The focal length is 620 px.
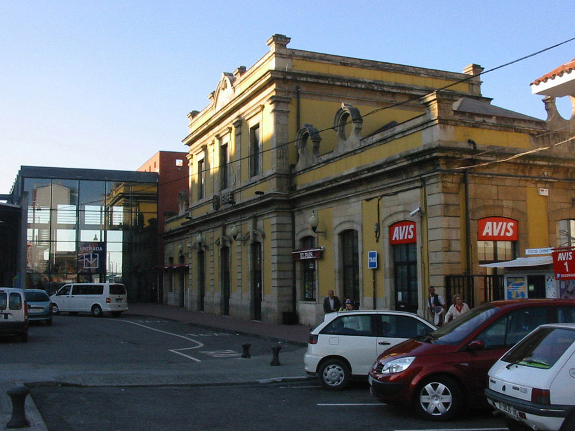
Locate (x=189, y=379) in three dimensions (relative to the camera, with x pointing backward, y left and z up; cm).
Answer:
(-1272, 202, -340)

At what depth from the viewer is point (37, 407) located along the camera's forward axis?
945 centimetres

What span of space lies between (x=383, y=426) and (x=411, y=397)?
0.61m

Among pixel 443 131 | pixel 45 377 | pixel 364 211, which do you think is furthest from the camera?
pixel 364 211

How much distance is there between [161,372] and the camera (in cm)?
1378

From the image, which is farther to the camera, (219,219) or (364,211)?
(219,219)

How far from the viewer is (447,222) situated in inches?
689

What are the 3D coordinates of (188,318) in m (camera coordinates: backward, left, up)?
(-31.68, 5.10, -5.33)

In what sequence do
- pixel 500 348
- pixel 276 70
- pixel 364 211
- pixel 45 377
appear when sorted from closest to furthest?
pixel 500 348 → pixel 45 377 → pixel 364 211 → pixel 276 70

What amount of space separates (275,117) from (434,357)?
65.9ft

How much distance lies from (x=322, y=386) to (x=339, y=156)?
42.0ft

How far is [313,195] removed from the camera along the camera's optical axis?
2510cm

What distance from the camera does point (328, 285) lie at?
79.0 feet

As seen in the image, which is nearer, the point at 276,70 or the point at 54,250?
the point at 276,70

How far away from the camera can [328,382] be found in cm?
1155

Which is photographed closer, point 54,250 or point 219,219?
point 219,219

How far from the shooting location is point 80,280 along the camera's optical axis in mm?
46869

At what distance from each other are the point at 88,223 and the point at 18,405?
1640 inches

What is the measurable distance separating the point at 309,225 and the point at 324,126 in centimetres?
549

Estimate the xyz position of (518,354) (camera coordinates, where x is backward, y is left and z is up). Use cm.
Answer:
(-742, -281, -169)

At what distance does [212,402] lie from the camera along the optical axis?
33.7 feet

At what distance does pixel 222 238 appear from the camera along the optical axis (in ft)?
110

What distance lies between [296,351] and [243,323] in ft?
34.8
